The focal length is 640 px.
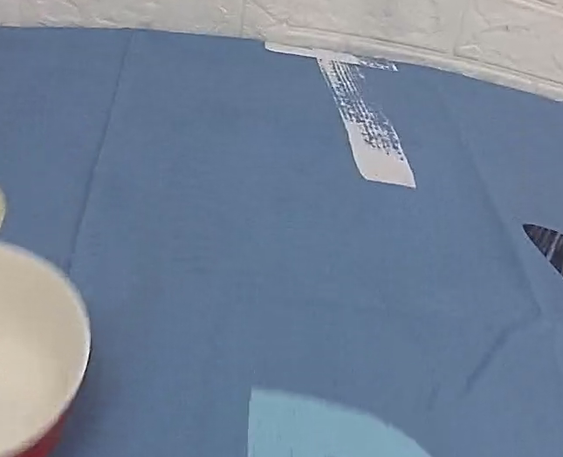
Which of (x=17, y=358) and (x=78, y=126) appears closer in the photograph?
(x=17, y=358)

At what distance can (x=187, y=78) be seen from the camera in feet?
1.600

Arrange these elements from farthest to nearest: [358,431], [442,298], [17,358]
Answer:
[442,298] → [358,431] → [17,358]

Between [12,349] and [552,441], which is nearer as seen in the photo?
[12,349]

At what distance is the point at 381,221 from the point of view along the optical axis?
38.8 centimetres

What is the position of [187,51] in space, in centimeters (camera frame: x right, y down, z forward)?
(-7.2, -14.8, 52.6)

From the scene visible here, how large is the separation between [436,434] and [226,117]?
26.4 cm

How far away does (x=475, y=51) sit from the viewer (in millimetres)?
587

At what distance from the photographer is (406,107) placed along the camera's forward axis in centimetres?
51.3

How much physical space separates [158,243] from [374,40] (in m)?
0.339

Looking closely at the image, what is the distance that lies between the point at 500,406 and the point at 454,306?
65 millimetres

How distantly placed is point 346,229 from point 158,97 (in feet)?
0.581

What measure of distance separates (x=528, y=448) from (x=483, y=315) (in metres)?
0.082

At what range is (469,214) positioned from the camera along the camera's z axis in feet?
1.349

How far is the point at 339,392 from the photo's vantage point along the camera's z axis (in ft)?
0.933

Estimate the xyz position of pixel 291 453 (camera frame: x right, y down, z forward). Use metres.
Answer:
(0.006, 0.090, 0.255)

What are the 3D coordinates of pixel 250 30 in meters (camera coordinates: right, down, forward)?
(-0.021, -0.178, 0.572)

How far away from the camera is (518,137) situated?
516 millimetres

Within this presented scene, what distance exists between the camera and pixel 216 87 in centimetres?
48.4

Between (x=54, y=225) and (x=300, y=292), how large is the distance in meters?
0.136

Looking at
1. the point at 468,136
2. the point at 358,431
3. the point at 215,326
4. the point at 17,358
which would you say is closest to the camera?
the point at 17,358

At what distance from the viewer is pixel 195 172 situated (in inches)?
15.48

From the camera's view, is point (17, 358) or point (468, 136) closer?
point (17, 358)
